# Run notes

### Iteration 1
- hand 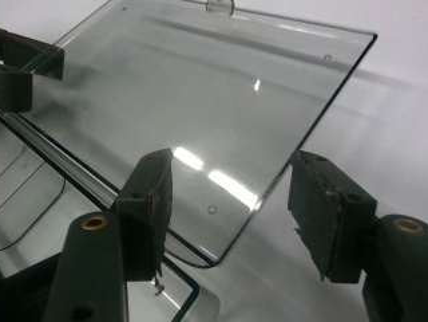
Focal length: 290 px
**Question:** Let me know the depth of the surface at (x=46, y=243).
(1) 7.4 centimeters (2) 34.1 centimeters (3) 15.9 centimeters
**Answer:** 3

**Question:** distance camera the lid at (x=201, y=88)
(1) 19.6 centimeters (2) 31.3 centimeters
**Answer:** 1

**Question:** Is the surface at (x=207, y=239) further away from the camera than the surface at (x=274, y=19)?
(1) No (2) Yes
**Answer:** 1

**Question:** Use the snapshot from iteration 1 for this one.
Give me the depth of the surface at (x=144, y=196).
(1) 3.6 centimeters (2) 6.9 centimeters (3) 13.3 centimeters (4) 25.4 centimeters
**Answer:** 2

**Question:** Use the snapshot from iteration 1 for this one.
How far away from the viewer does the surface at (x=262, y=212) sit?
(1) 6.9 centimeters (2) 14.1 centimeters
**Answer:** 2


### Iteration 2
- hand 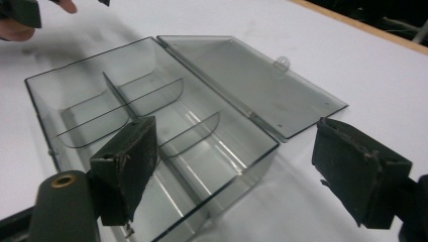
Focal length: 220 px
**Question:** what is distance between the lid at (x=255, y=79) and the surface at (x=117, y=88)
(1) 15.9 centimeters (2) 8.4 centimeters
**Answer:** 1

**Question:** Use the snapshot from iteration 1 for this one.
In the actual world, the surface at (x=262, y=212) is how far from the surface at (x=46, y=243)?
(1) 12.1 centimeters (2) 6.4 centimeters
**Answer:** 1


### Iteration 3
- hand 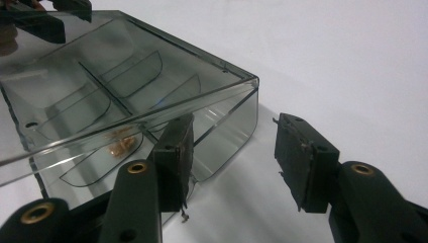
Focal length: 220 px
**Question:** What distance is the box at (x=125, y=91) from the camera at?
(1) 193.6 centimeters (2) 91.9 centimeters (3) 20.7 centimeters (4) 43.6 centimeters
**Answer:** 3

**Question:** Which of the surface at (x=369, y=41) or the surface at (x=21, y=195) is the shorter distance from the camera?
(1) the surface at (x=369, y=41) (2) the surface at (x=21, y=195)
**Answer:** 2

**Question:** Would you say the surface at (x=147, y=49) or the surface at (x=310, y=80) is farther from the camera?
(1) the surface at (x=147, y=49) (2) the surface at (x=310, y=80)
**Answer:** 1


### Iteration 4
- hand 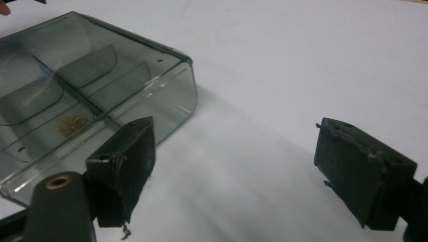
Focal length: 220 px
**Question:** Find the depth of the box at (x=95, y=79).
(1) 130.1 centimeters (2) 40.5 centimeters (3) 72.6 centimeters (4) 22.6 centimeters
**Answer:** 4

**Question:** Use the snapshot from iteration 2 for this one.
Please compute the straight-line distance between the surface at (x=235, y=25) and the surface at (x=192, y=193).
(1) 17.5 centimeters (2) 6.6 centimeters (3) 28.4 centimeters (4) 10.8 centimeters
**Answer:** 3

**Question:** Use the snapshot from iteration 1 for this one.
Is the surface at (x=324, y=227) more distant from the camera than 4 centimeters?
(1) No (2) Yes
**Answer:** 2

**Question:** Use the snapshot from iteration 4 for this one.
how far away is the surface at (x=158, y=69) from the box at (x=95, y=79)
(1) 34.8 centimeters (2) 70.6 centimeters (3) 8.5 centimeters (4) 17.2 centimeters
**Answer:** 3

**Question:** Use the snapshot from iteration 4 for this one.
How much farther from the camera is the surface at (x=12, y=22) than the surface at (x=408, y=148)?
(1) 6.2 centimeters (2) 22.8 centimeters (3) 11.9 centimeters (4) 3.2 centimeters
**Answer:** 2

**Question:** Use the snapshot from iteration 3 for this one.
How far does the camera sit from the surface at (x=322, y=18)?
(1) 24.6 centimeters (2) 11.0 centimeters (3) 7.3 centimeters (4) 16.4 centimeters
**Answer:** 1

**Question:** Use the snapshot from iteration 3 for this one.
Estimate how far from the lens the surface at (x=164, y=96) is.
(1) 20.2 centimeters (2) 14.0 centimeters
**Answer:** 1

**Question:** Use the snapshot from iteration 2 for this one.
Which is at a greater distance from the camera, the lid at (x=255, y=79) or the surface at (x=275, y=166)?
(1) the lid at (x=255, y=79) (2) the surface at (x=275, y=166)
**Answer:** 1

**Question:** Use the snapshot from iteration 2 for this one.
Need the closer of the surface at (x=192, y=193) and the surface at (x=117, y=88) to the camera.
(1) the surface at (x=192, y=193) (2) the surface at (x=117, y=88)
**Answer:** 1

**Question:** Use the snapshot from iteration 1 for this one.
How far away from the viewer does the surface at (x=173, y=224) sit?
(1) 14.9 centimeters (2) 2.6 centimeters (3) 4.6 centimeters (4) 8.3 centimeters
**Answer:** 1

